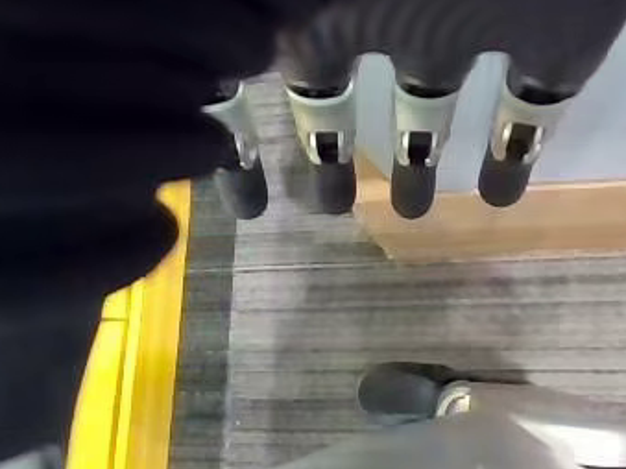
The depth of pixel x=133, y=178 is 63 millimetres.
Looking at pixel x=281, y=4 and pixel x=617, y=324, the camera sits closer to pixel x=281, y=4.
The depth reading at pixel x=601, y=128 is 346 millimetres.
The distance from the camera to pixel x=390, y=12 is 90 millimetres.
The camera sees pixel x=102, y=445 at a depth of 457 millimetres.
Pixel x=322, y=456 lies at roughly 172 millimetres from the camera.
